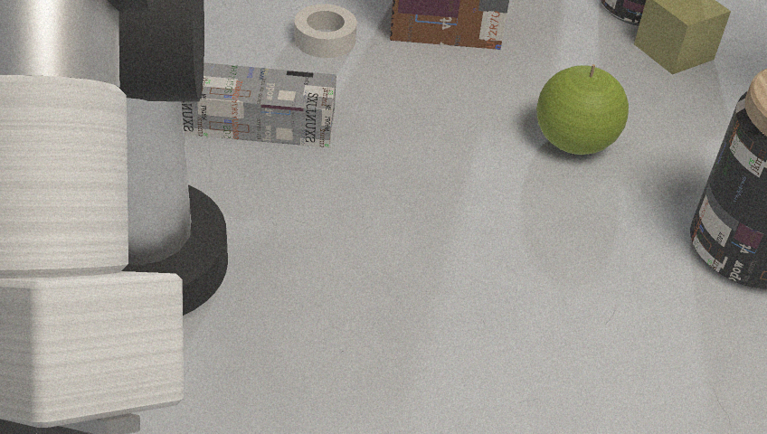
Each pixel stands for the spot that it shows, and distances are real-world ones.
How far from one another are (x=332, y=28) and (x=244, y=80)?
0.485 feet

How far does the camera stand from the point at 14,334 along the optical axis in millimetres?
345

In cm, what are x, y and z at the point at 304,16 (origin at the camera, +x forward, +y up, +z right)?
(89.1, 17.0, -6.7)

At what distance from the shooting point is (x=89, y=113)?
14.64 inches

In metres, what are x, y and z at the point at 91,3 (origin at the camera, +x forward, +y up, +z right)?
(0.377, 0.077, -0.105)

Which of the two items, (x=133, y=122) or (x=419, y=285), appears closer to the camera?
(x=133, y=122)

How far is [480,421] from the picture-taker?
62.8 centimetres

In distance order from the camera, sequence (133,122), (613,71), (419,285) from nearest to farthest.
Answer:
(133,122)
(419,285)
(613,71)

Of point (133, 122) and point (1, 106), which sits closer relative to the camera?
point (1, 106)

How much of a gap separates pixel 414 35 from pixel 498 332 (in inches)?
12.77

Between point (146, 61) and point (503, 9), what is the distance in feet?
1.378

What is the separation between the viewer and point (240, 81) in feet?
2.589

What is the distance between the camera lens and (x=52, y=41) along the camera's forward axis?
36.6cm

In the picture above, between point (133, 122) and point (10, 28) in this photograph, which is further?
point (133, 122)

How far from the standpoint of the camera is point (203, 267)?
0.657 metres

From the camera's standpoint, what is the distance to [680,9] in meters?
0.883

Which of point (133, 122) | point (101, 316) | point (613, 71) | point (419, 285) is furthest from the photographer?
point (613, 71)

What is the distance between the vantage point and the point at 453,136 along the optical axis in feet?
2.690

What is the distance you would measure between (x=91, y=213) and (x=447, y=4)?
55.9cm

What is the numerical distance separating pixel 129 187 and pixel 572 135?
0.337 m

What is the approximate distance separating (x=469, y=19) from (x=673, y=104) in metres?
0.184

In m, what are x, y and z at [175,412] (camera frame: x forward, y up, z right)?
(0.618, -0.115, -0.123)

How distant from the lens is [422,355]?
661 mm
